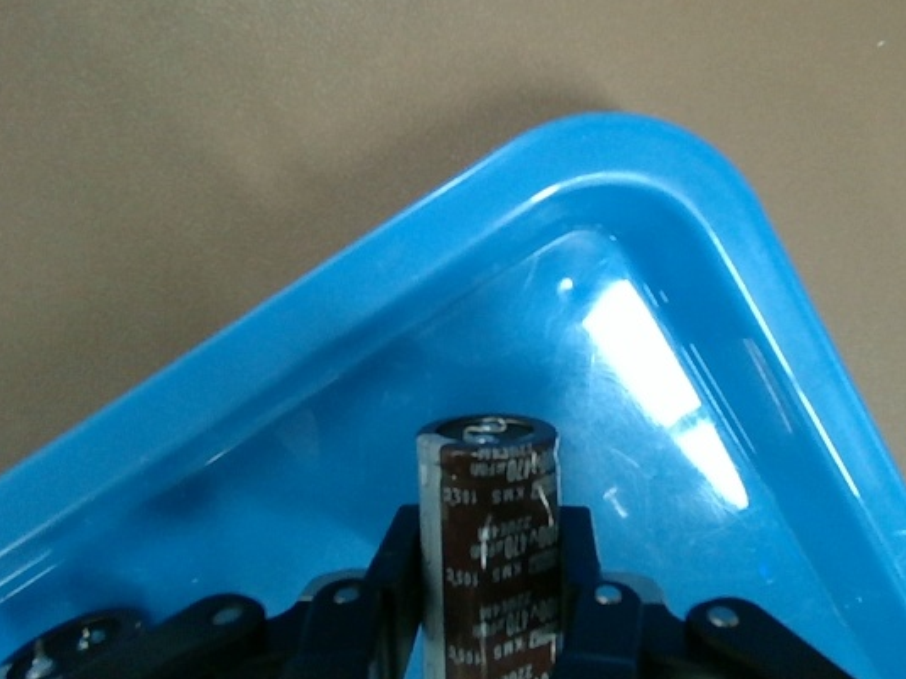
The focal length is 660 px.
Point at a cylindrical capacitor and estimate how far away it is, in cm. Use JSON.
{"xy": [488, 471], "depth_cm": 12.5}
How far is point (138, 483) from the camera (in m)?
0.13
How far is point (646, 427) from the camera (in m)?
0.17
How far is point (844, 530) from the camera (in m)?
0.16
